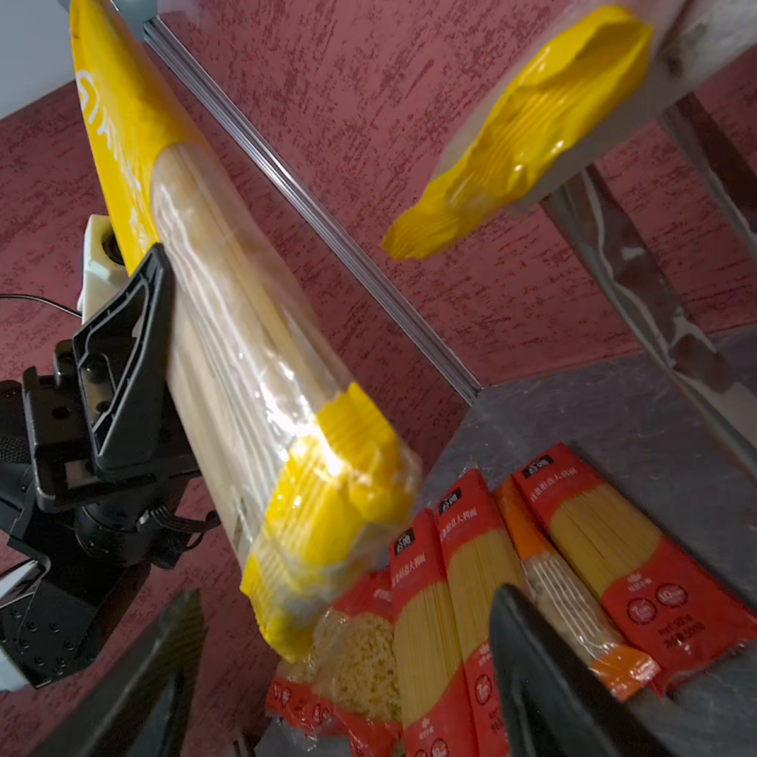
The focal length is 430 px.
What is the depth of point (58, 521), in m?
0.261
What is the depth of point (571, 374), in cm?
69.0
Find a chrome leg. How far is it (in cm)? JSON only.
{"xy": [744, 200], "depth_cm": 27.7}
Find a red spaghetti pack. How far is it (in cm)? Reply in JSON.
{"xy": [672, 610], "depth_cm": 32.2}
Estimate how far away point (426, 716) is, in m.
0.395
